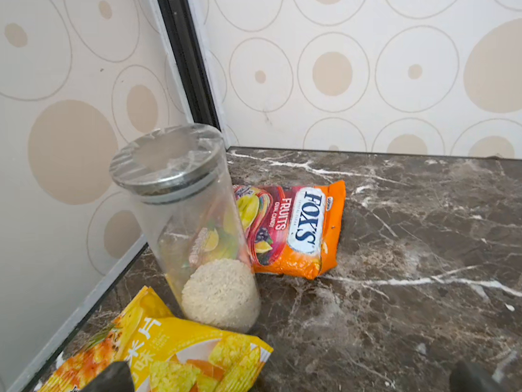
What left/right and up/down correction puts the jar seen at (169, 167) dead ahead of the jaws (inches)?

left by 2.7, then up by 0.8

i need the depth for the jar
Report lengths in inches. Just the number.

7.1

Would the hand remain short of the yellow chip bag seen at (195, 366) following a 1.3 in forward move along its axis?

yes

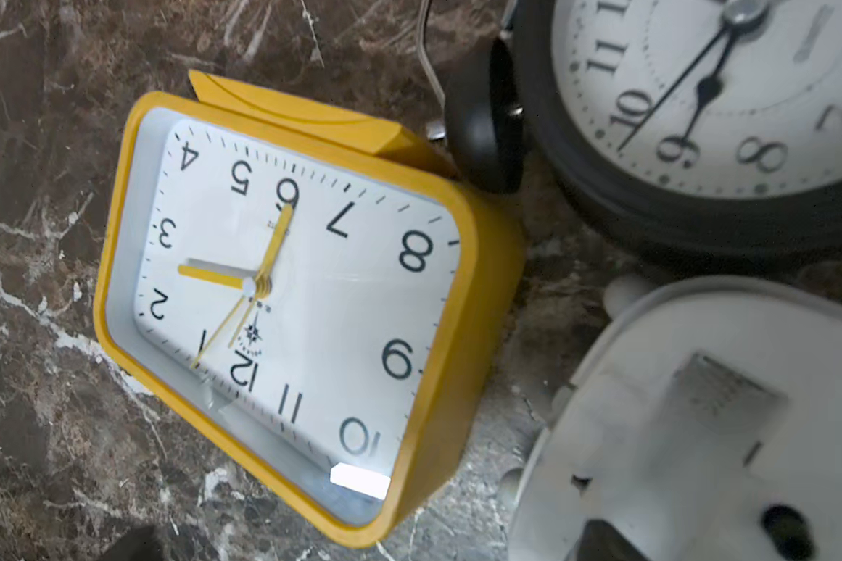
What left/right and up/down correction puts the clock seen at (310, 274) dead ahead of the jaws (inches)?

left by 0.8, then up by 0.7

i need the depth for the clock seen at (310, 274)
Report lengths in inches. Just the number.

6.1

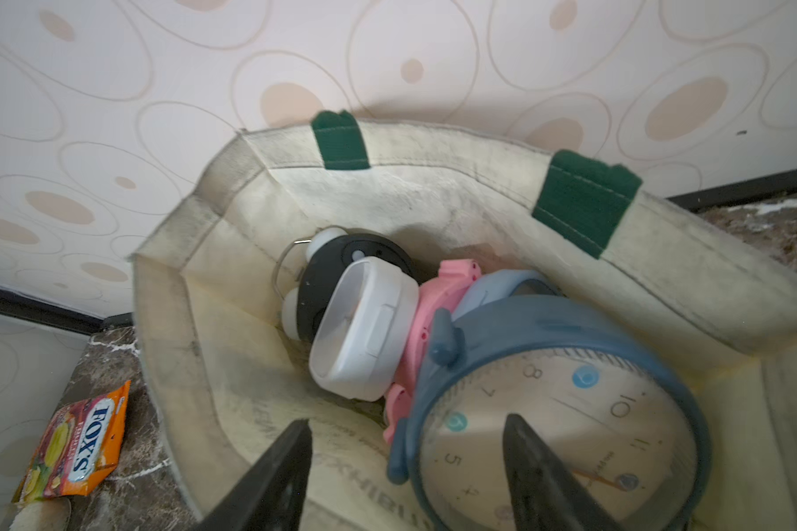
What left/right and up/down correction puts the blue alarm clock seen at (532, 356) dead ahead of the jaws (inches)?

right by 1.9, then up by 0.3

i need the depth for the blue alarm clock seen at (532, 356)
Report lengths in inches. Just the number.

4.4

